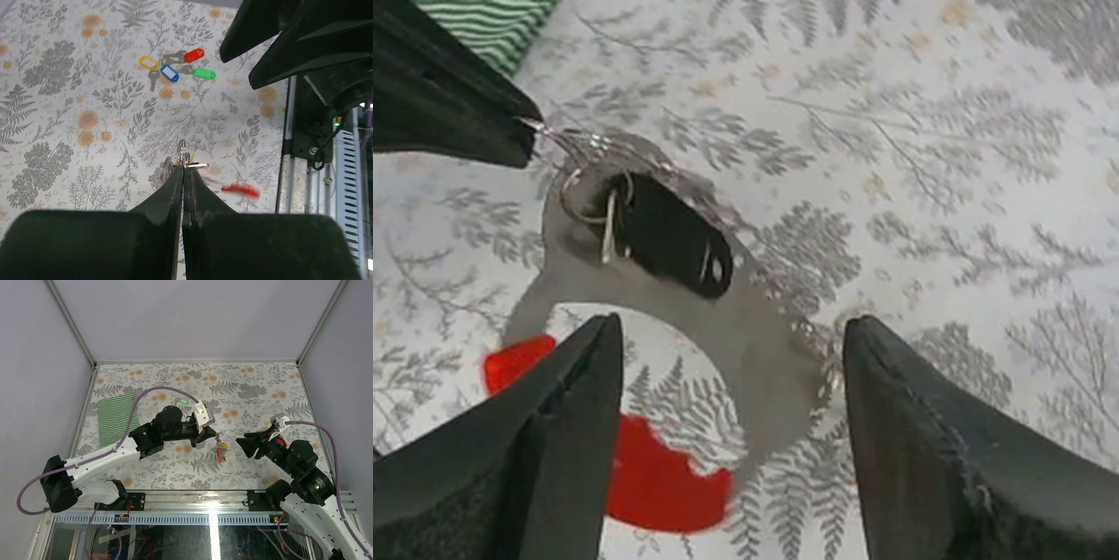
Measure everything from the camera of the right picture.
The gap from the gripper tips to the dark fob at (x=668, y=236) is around 9cm.
